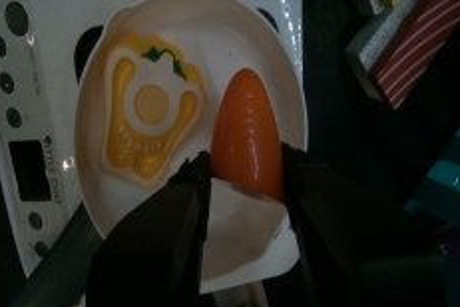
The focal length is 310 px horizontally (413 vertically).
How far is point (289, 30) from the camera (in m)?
0.18
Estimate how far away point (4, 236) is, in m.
0.20
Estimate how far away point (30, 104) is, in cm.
17.5
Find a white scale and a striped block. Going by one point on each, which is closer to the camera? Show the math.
White scale: at (30, 32), depth ≈ 16.9 cm
Striped block: at (427, 28), depth ≈ 19.3 cm
Depths: 16.9 < 19.3
Answer: white scale
